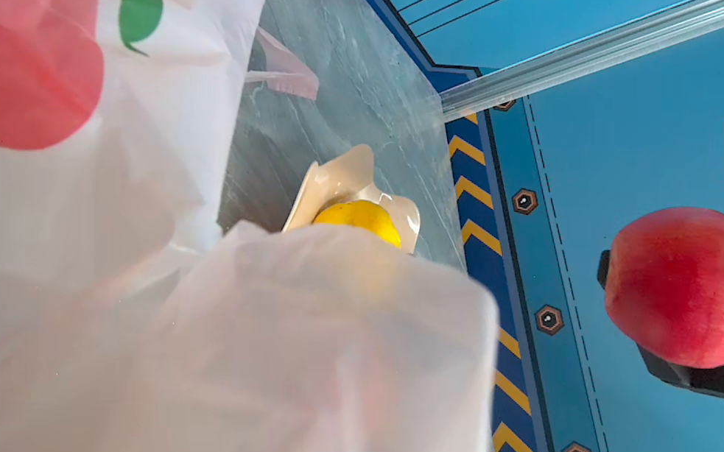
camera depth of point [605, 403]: 77.0 cm
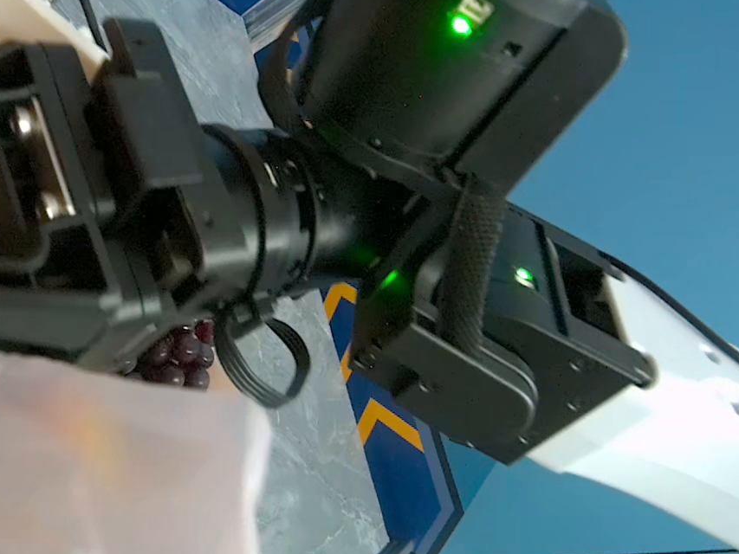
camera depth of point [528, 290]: 20.8 cm
